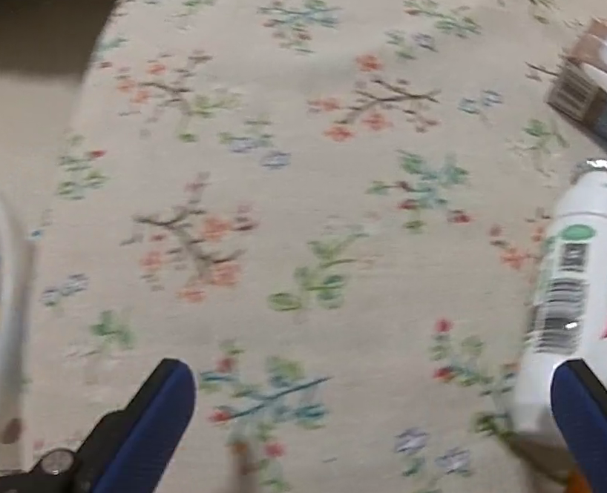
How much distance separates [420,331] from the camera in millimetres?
161

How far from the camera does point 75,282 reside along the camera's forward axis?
0.184m

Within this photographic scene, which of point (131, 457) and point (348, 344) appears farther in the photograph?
point (348, 344)

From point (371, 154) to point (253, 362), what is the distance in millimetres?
99

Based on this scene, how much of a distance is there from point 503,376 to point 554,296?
0.036 meters

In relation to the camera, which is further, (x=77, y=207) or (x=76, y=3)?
(x=76, y=3)

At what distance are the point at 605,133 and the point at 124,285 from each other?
234 millimetres

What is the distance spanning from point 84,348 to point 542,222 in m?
0.200

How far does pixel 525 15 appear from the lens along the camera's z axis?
0.224 metres

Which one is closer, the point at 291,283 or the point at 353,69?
the point at 291,283

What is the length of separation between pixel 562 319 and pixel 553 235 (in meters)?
0.036

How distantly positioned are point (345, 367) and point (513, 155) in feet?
0.398

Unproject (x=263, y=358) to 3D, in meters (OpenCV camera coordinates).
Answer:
(-0.015, 0.040, 0.161)

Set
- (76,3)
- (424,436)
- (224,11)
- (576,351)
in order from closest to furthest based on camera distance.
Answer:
(576,351) → (424,436) → (224,11) → (76,3)

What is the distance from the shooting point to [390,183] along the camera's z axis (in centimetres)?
18.6

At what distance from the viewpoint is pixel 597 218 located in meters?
0.140

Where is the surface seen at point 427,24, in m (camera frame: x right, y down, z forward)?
(0.065, -0.122, 0.223)

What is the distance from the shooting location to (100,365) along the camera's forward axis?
16.7 centimetres

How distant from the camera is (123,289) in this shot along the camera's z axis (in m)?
0.178

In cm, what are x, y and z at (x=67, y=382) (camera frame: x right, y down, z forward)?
(-10.0, 5.5, 16.6)

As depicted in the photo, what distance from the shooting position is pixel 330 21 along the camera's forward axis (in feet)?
0.748

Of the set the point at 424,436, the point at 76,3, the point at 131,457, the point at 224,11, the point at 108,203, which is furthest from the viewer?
the point at 76,3

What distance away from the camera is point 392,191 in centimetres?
18.5
